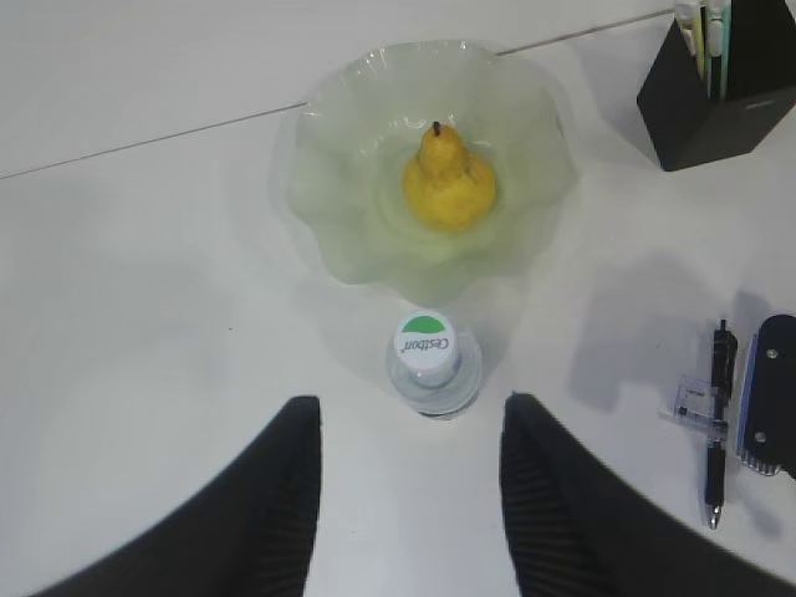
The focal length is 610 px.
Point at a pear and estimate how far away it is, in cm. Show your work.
Location: (449, 183)
Edge pixels: (417, 154), (479, 219)
Span in pixels = sqrt((479 - 417)^2 + (219 - 154)^2) = 90 px
Actual span: about 7.0 cm
Depth = focal length * actual span / span in pixels = 610 * 7.0 / 90 = 47.4 cm
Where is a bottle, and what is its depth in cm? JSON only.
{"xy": [432, 357], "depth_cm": 30.2}
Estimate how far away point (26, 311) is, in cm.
52.9
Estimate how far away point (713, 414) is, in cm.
44.2
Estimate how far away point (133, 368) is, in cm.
50.4
